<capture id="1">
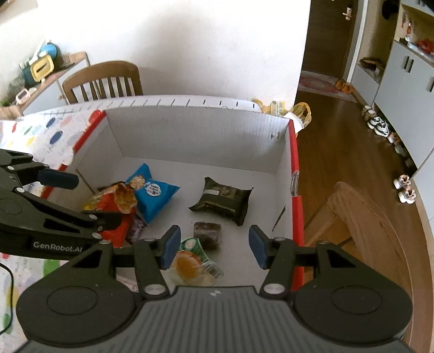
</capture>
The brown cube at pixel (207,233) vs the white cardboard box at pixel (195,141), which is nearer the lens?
the brown cube
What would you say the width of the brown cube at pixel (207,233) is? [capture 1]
32 millimeters
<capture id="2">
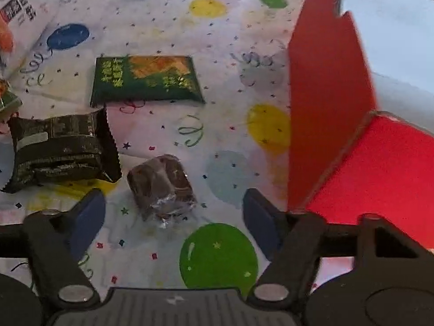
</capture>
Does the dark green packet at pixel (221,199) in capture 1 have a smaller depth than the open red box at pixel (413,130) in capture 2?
no
